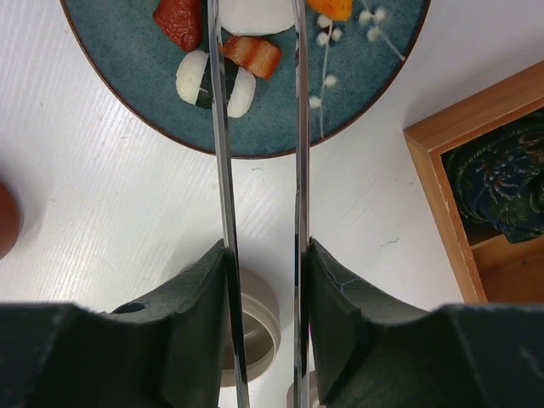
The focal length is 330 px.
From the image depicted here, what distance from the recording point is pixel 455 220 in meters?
0.228

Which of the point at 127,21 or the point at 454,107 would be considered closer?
the point at 127,21

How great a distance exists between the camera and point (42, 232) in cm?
29.5

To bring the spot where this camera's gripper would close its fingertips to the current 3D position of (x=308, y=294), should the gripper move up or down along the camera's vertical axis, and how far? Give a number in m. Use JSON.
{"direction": "down", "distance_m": 0.018}

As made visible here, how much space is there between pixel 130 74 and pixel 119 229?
0.140m

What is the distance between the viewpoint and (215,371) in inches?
3.94

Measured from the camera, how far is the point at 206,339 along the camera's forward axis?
85 millimetres

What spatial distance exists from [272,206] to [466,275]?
16.7 cm

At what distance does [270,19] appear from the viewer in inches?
7.30

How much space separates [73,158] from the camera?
26.2 cm

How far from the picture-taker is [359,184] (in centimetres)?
27.0

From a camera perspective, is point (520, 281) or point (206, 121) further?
point (520, 281)

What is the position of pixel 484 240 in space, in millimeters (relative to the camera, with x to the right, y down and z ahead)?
(153, 25, 237)

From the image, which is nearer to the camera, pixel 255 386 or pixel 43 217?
pixel 43 217

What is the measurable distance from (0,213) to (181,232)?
13.9cm

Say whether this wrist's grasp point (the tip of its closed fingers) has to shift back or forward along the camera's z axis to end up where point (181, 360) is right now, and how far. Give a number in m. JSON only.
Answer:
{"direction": "back", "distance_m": 0.087}

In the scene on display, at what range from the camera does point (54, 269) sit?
0.315 metres

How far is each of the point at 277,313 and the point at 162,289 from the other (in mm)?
226

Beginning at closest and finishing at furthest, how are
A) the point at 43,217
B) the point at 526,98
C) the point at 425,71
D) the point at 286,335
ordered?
the point at 526,98
the point at 425,71
the point at 43,217
the point at 286,335

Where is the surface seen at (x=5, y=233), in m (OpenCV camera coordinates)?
(-0.214, 0.023, 0.264)

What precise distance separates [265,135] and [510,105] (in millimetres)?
153

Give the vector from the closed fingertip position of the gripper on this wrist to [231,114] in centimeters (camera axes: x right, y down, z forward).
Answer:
(-2.4, -7.5, 6.1)

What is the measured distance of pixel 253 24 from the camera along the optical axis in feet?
0.607

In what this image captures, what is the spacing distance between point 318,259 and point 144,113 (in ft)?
0.541

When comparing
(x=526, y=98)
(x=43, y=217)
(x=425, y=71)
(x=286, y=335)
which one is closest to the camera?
(x=526, y=98)

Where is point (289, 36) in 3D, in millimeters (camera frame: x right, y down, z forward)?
(11, -108, 212)

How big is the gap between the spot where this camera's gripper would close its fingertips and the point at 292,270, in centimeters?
17.1
